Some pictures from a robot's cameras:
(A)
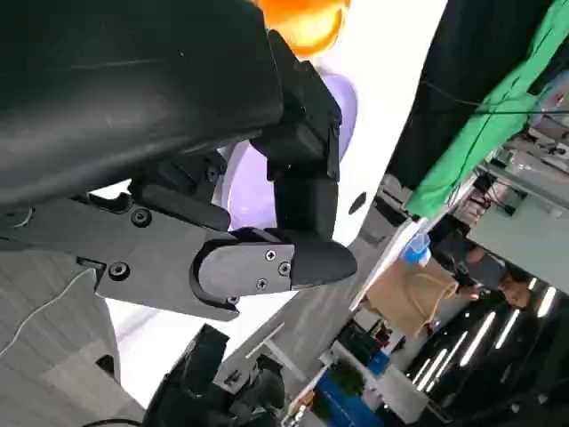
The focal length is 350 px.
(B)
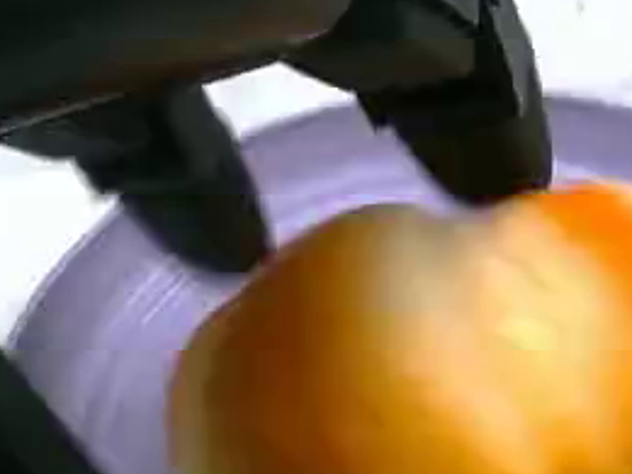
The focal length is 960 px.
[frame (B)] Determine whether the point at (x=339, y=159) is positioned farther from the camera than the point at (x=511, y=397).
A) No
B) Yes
B) Yes
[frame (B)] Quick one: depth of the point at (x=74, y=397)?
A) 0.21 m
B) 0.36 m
A) 0.21 m
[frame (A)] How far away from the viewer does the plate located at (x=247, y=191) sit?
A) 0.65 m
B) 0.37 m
B) 0.37 m
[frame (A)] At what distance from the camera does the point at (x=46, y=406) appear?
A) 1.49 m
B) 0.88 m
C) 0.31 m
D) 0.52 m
A) 1.49 m
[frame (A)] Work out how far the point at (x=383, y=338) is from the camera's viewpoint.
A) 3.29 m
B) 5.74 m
B) 5.74 m
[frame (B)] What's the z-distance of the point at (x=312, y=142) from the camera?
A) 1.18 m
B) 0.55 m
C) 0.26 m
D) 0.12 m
C) 0.26 m
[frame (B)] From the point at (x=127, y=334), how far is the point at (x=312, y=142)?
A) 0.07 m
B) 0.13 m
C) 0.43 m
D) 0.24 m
A) 0.07 m
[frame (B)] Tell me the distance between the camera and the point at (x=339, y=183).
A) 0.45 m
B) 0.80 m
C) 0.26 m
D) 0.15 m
C) 0.26 m
